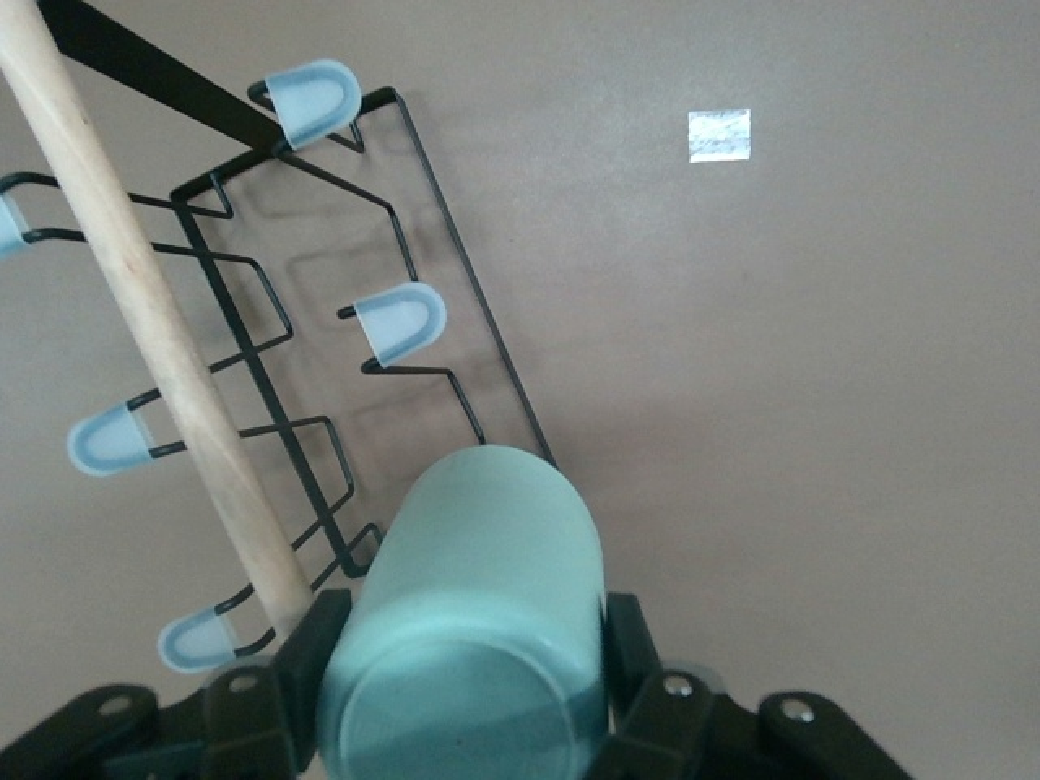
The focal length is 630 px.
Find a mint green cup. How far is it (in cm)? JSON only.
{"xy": [463, 675], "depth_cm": 11.2}
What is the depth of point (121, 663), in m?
0.383
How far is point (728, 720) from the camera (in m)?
0.109
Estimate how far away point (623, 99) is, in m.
0.312
